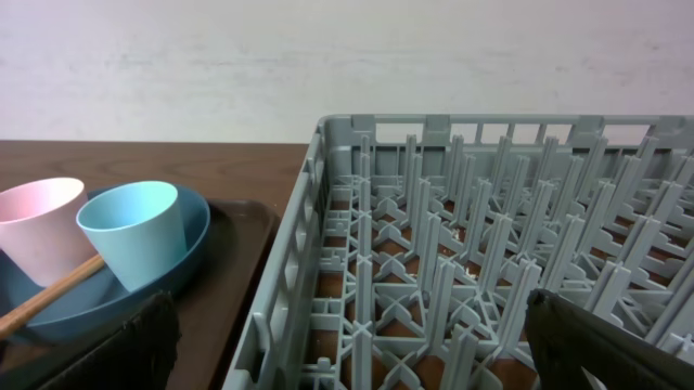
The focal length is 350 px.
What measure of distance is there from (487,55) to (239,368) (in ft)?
1.766

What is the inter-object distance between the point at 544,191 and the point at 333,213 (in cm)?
22.4

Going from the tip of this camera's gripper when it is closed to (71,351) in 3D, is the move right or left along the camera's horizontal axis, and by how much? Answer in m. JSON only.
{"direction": "left", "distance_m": 0.052}

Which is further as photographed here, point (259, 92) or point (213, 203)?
point (259, 92)

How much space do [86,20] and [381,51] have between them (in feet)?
1.524

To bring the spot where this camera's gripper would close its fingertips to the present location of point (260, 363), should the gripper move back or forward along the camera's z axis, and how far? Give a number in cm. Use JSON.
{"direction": "forward", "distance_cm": 8.8}

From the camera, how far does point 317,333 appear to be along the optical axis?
0.940 feet

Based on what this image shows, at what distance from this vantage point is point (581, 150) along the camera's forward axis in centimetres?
45.5

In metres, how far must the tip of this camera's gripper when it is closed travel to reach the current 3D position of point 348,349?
0.184

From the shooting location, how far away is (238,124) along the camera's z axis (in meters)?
0.616

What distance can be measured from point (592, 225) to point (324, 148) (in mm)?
291

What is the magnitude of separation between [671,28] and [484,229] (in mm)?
430

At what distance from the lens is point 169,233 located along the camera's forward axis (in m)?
0.292

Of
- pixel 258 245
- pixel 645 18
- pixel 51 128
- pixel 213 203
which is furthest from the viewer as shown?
pixel 51 128

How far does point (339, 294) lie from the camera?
1.067ft

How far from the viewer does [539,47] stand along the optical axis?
0.518 metres

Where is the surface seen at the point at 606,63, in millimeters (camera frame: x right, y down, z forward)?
(394, -195, 522)

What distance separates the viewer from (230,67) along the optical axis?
0.567 metres

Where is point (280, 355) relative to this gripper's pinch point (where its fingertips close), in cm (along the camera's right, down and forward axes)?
(-3.7, 6.0, 10.9)

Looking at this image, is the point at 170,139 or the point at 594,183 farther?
the point at 170,139

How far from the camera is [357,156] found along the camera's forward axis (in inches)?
18.74

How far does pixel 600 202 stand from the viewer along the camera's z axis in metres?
0.323

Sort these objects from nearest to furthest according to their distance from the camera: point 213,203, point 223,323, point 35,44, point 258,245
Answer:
point 223,323 < point 258,245 < point 213,203 < point 35,44

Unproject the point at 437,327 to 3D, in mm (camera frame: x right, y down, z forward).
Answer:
(71, 101, 264)

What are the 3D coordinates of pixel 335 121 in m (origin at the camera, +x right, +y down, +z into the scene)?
(-0.010, -0.090, 0.444)

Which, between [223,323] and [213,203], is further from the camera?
[213,203]

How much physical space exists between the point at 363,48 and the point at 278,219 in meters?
0.298
